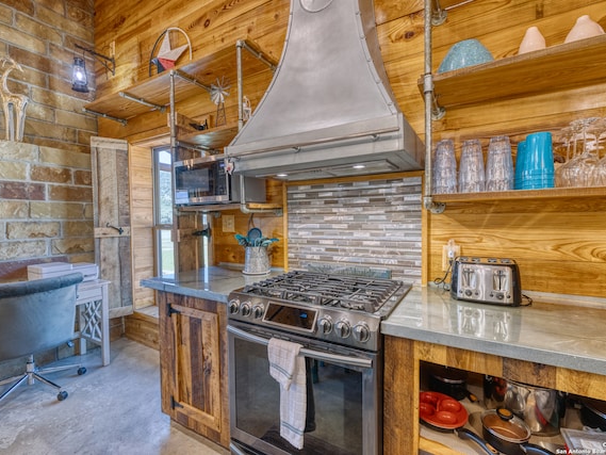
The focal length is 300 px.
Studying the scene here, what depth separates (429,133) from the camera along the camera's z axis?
51.8 inches

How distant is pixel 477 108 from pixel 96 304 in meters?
3.43

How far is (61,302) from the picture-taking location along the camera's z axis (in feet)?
7.16

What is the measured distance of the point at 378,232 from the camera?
175cm

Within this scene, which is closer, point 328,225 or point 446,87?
point 446,87

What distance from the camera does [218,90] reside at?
2.30 metres

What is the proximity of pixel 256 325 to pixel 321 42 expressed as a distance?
1.38 meters

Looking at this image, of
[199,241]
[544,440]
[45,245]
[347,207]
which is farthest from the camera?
[45,245]

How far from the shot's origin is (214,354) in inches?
62.8

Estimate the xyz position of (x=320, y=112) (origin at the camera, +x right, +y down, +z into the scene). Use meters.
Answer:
(0.08, -0.53, 1.38)

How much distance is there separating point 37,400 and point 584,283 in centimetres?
344

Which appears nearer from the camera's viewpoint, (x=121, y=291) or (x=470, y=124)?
(x=470, y=124)

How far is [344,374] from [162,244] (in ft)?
9.03

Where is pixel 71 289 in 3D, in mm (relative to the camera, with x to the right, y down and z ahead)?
(-1709, 456, 2231)

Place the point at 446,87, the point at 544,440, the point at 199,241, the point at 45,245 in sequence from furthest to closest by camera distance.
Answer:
the point at 45,245, the point at 199,241, the point at 446,87, the point at 544,440

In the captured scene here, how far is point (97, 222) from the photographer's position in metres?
2.96

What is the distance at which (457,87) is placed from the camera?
52.9 inches

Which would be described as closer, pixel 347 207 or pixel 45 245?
pixel 347 207

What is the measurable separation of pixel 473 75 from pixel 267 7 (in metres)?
1.61

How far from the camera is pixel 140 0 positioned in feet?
9.55

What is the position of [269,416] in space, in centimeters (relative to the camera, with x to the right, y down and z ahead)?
(-15, 87, 139)

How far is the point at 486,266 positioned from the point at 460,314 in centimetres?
27

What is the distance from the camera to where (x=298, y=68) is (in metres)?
1.48
